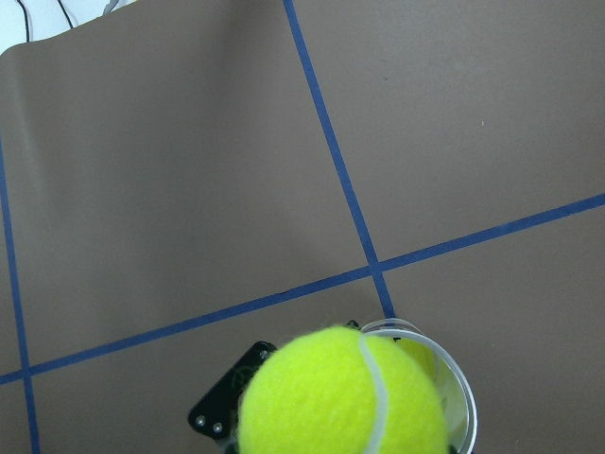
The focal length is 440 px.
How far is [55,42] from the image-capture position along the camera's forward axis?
0.558 metres

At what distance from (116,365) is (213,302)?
127 mm

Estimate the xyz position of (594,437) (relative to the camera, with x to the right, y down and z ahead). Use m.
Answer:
(0.248, 0.179, 0.369)

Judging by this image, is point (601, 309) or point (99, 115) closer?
point (601, 309)

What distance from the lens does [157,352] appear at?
46.3 cm

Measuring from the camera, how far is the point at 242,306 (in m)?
0.452

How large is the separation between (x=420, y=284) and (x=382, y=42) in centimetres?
25.9

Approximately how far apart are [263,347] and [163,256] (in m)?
0.265

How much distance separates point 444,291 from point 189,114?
33.6cm

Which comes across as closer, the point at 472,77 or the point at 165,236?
the point at 472,77

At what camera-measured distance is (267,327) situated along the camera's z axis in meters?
0.443

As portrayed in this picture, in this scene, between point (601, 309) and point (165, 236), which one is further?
point (165, 236)

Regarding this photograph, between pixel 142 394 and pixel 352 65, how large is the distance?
1.357 feet

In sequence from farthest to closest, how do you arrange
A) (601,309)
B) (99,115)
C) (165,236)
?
(99,115) > (165,236) > (601,309)

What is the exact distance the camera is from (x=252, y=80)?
492 mm

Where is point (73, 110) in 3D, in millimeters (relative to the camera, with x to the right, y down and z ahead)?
(-279, -142, 535)

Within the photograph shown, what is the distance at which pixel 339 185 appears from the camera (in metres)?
0.453

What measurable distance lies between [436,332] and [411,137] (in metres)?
0.194

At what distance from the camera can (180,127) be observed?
0.502 metres

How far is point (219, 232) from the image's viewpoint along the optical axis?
18.54 inches

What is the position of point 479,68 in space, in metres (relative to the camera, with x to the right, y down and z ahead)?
(0.181, -0.160, 0.443)

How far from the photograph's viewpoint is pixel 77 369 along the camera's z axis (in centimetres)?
47.8

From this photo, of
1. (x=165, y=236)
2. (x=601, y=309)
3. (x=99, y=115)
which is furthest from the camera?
(x=99, y=115)
